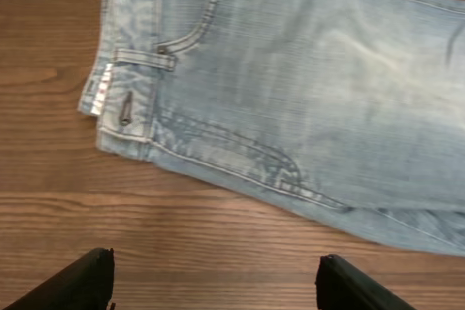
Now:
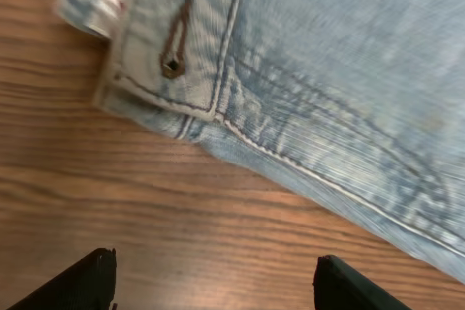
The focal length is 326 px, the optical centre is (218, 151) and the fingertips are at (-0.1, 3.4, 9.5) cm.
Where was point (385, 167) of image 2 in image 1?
[252, 156]
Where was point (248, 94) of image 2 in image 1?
[165, 129]
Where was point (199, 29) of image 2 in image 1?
[136, 104]
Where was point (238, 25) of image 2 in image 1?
[156, 100]
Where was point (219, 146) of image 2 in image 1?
[161, 160]
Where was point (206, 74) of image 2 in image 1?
[140, 122]
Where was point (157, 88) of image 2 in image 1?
[118, 130]
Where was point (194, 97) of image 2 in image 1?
[135, 132]
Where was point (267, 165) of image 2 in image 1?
[188, 167]
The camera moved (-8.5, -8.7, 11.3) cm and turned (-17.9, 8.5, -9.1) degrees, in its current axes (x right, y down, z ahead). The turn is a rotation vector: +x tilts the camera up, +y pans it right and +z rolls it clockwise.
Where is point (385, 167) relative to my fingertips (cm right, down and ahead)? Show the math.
Match in image 1: (252, 156)
Lens distortion: small
With the camera's turn undone = (252, 156) rotated by (17.9, -8.5, 9.1) degrees = (211, 53)
Disparity in x = 211 - 385 = -174 px
Pixels from centre = 211 - 218 = -7 px
Depth = (focal length × move right - pixels from centre × move ahead) / disparity = (326 × (-8.5) - (-7) × 11.3) / (-174) = (-2771 - (-79.1)) / (-174) = -2691.9 / (-174) = 15.5 cm
Right of the camera = (x - centre x) × depth / focal length = (385 - 218) × 15.5 / 326 = 7.9 cm
Down from the camera = (y - centre y) × depth / focal length = (167 - 151) × 15.5 / 326 = 0.8 cm
From the fingertips = (right, down, depth) - fingertips = (7.9, 0.8, 15.5) - (-0.1, 3.4, 9.5) = (8.0, -2.6, 6.0) cm
Between the fingers? no
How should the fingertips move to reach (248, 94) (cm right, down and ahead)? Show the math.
Match in image 1: (165, 129)
Lens distortion: small
With the camera's turn undone = (165, 129) rotated by (17.9, -8.5, 9.1) degrees = (121, 5)
Disparity in x = 121 - 248 = -127 px
Pixels from centre = 121 - 218 = -97 px
Depth = (focal length × move right - pixels from centre × move ahead) / disparity = (326 × (-8.5) - (-97) × 11.3) / (-127) = (-2771 - (-1096.1)) / (-127) = -1674.9 / (-127) = 13.2 cm
Right of the camera = (x - centre x) × depth / focal length = (248 - 218) × 13.2 / 326 = 1.2 cm
Down from the camera = (y - centre y) × depth / focal length = (94 - 151) × 13.2 / 326 = -2.3 cm
From the fingertips = (right, down, depth) - fingertips = (1.2, -2.3, 13.2) - (-0.1, 3.4, 9.5) = (1.3, -5.7, 3.7) cm
Between the fingers? no
